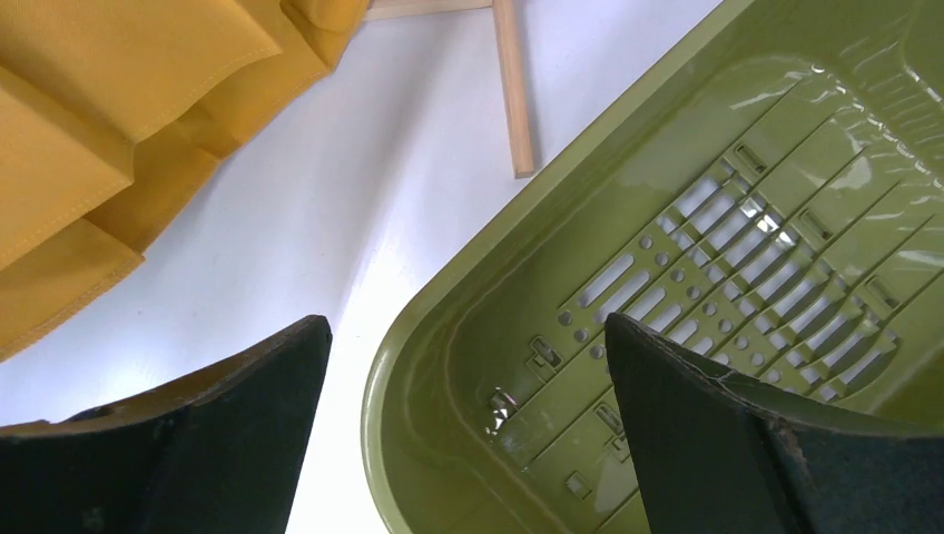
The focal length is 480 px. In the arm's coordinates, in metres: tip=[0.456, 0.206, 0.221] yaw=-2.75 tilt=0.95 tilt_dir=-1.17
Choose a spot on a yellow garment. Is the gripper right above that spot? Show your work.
Yellow garment: pixel (146, 82)
Spot straight below the gripper: (472, 308)
Error right in the image ≈ -0.129 m
Error up in the image ≈ 0.096 m
Image right, in the arm's axes = (cos(yaw), sin(yaw)) = (cos(-2.75), sin(-2.75)) = (-0.924, -0.382)
Image up, in the arm's axes = (-sin(yaw), cos(yaw)) = (0.382, -0.924)
Move = error right * image right + error up * image up = -0.129 * (-0.924, -0.382) + 0.096 * (0.382, -0.924) = (0.156, -0.039) m
Target = tip + move = (0.456, 0.206) + (0.156, -0.039) = (0.612, 0.167) m
Length of the move = sqrt(0.156^2 + (-0.039)^2) = 0.161 m
Lined up (within 0.02 m)? 0.161 >= 0.02, so no
